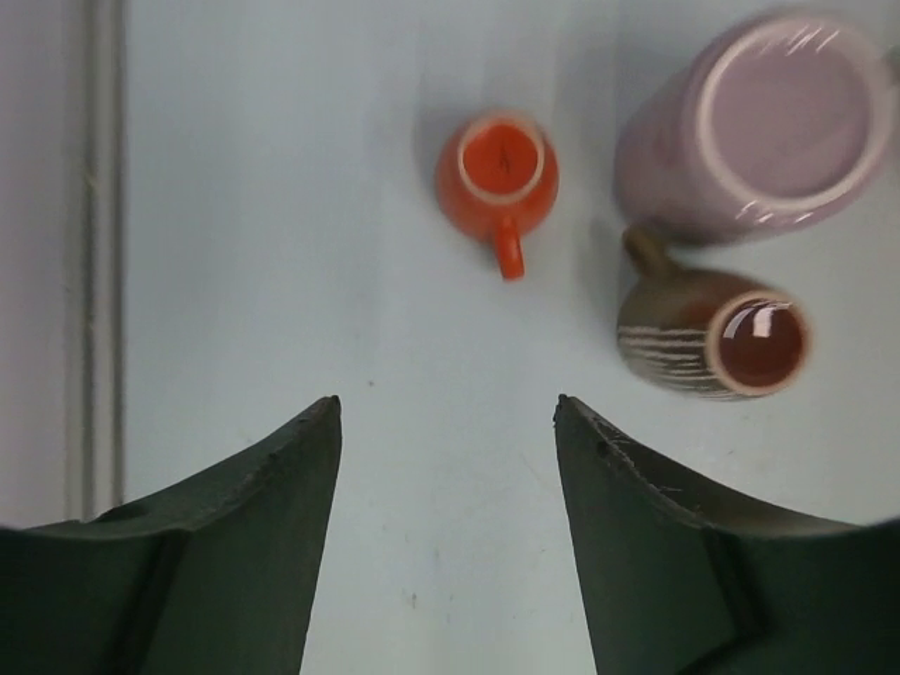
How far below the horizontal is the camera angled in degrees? 85
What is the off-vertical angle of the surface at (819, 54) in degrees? 71
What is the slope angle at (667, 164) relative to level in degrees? 88
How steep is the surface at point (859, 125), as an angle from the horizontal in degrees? 10
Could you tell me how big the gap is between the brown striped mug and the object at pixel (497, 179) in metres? 0.039
